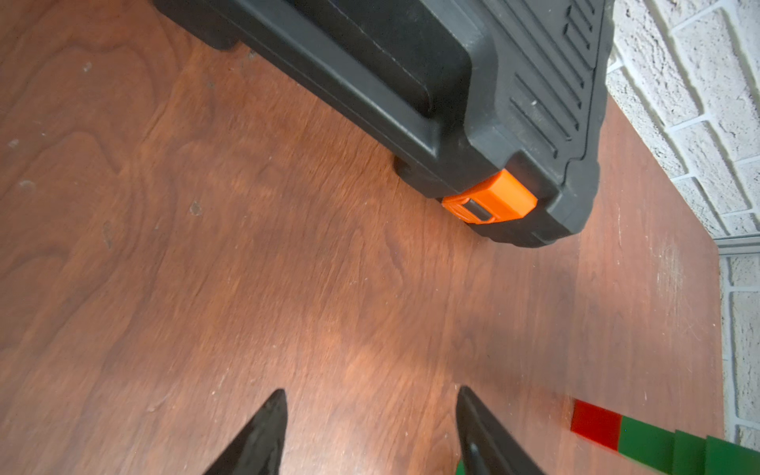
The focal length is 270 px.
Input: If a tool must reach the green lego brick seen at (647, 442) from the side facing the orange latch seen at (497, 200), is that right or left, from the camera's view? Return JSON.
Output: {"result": "left"}
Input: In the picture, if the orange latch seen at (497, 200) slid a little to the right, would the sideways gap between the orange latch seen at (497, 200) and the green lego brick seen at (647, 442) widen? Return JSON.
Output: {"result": "no"}
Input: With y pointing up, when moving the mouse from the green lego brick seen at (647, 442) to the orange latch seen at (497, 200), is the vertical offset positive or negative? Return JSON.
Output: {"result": "positive"}
